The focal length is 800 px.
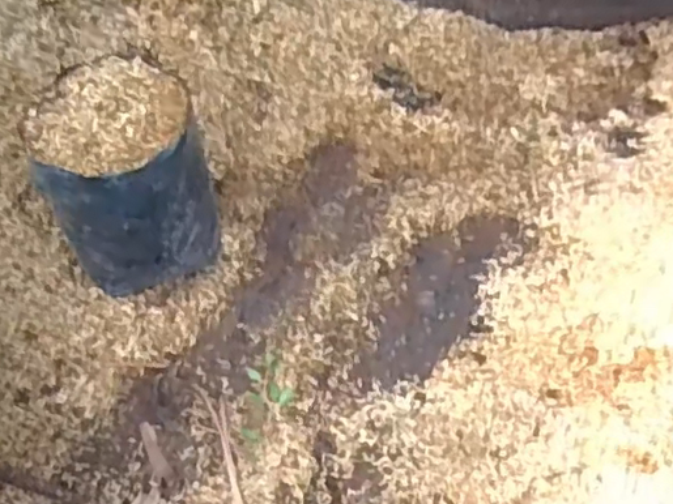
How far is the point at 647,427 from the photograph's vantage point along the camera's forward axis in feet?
2.084

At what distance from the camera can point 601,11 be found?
1.026 metres

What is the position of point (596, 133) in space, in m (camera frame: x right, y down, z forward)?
(0.280, -0.125, 0.944)

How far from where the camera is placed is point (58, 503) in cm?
65.3

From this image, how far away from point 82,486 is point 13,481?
0.211ft

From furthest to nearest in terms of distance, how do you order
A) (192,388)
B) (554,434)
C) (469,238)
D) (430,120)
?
(430,120) → (469,238) → (192,388) → (554,434)

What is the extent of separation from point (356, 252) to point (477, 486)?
0.277 m

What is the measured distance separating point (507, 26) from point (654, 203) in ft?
1.038

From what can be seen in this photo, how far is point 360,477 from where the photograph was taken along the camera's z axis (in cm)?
68.3

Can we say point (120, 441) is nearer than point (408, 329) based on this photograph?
Yes

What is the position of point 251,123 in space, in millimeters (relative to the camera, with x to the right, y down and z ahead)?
(-98, -143, 920)

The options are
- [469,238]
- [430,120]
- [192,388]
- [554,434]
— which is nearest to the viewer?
[554,434]

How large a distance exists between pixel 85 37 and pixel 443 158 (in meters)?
0.423

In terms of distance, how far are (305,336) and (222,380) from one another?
91 millimetres

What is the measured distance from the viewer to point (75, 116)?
27.70 inches

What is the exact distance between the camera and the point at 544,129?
0.955 m

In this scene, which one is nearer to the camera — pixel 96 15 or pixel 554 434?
pixel 554 434

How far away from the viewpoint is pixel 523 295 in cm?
81.2

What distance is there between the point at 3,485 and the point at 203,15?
0.554 meters

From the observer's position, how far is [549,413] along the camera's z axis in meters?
0.686

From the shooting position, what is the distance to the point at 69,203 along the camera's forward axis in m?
0.681

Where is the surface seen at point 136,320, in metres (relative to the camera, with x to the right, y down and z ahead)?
(-0.195, 0.067, 0.764)

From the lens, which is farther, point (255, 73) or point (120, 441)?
point (255, 73)
